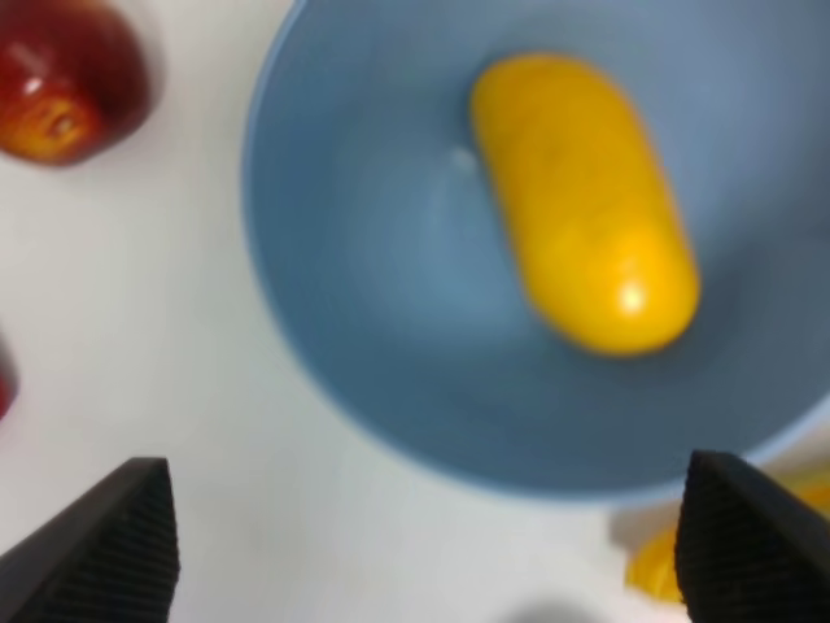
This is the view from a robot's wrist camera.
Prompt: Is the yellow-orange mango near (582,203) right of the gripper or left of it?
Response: right

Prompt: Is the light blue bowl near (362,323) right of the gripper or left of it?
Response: left

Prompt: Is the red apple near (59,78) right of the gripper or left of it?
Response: left

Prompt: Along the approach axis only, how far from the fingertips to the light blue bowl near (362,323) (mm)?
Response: approximately 152 mm

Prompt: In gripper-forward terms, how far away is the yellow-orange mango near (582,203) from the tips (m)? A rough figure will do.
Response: approximately 0.14 m

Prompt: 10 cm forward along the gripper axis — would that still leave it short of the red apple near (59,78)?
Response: yes

